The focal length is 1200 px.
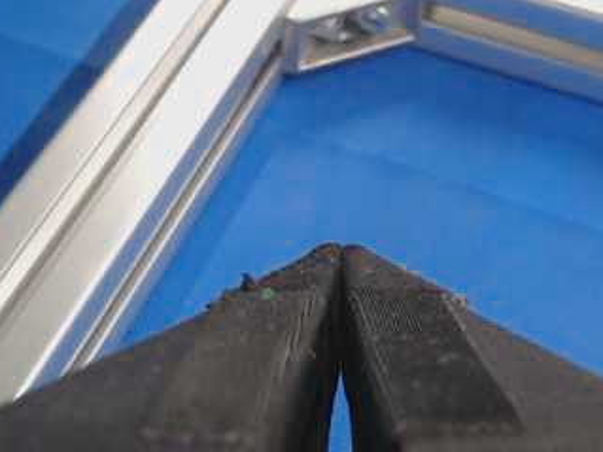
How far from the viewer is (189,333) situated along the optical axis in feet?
0.346

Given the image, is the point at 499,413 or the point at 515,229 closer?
the point at 499,413

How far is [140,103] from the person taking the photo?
25.8cm

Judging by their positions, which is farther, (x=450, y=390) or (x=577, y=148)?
(x=577, y=148)

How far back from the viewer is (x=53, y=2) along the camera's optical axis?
307 millimetres

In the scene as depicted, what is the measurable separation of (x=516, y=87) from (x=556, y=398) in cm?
21.5

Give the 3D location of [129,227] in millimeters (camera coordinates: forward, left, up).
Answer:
(230, 33, 0)

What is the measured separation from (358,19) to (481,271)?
0.235ft

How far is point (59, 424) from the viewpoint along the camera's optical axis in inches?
3.16

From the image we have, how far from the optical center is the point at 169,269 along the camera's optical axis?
24.9 cm

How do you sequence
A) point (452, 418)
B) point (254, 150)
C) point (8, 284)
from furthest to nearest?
point (254, 150)
point (8, 284)
point (452, 418)

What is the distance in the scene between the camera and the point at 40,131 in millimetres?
276

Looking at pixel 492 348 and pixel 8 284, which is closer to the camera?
pixel 492 348

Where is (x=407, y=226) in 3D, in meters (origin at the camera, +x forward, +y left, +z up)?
(0.261, -0.023, 0.000)

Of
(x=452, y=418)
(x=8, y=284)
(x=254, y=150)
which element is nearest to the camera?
(x=452, y=418)

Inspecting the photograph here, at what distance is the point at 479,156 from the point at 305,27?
50 mm

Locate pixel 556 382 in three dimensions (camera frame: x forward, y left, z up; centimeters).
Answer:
(9.0, -1.9, -1.2)

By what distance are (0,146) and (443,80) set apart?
0.348ft

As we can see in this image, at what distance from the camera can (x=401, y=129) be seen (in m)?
0.281

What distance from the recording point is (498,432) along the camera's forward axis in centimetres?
7.9

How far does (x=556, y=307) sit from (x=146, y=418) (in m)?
0.178

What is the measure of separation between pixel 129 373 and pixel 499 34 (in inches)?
8.47

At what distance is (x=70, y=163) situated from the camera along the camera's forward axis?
0.792 ft
